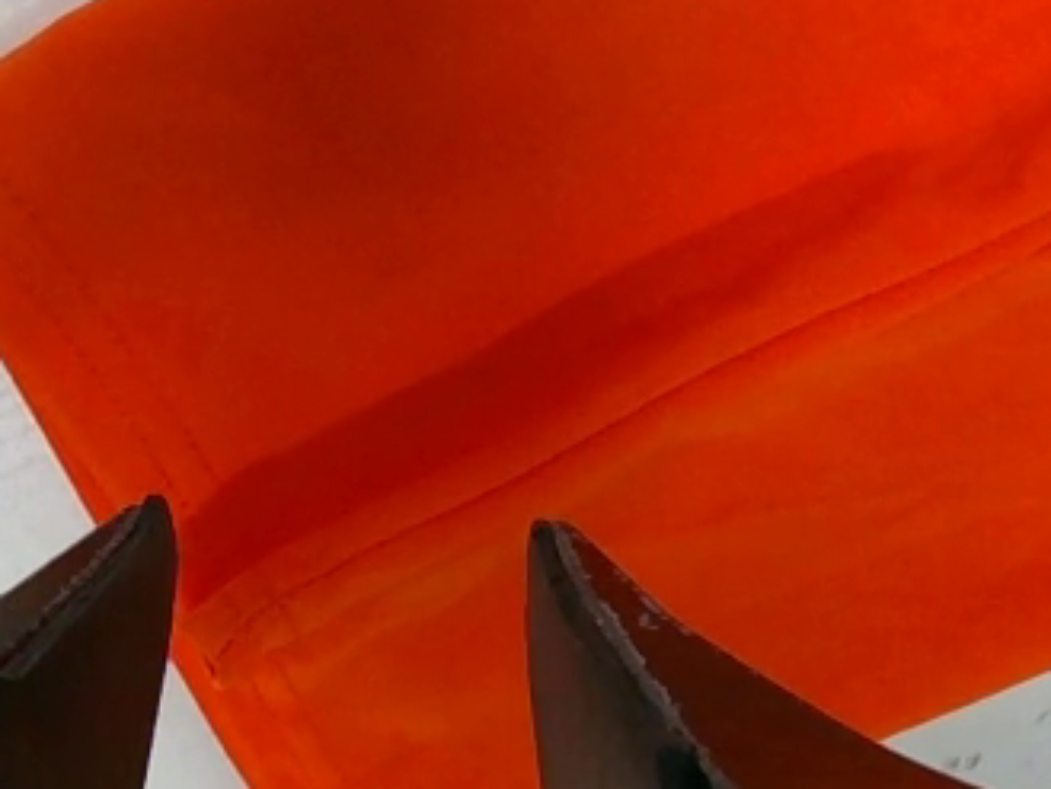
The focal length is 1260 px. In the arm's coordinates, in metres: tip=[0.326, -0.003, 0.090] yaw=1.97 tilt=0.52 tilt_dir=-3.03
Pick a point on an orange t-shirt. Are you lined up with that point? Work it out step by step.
Orange t-shirt: pixel (825, 154)
Going straight down, the gripper lands at: (299, 338)
Gap right in the picture ≈ 0.094 m
Gap up in the picture ≈ 0.030 m
Picture right, in the arm's axes = (cos(yaw), sin(yaw)) = (cos(1.97), sin(1.97)) = (-0.389, 0.921)
Picture up, in the arm's axes = (-sin(yaw), cos(yaw)) = (-0.921, -0.389)
Move = gap right × picture right + gap up × picture up = 0.094 × (-0.389, 0.921) + 0.030 × (-0.921, -0.389) = (-0.064, 0.075) m
New position = tip + move = (0.326, -0.003) + (-0.064, 0.075) = (0.262, 0.072) m
Length of the move = √((-0.064)² + 0.075²) = 0.099 m
Lined up (within 0.02 m)? 0.099 ≥ 0.02, so no
